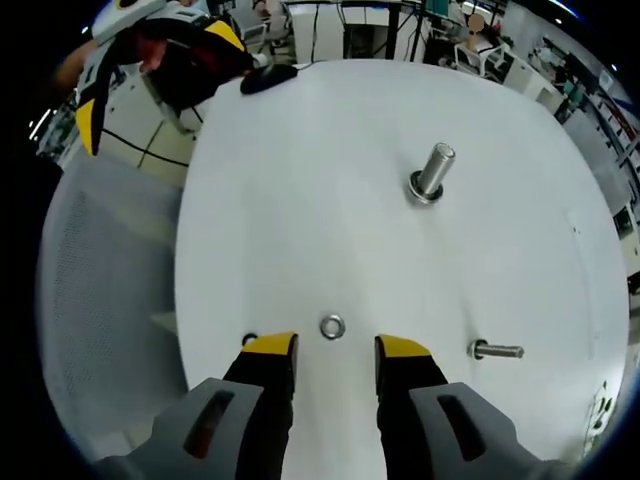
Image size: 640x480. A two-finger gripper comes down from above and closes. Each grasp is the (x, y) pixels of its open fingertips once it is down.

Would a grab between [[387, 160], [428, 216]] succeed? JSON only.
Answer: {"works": false, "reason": "misses"}

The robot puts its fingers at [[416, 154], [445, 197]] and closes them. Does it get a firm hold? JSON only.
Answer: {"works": true}

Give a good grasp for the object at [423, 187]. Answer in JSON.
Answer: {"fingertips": [[413, 161], [453, 187]]}

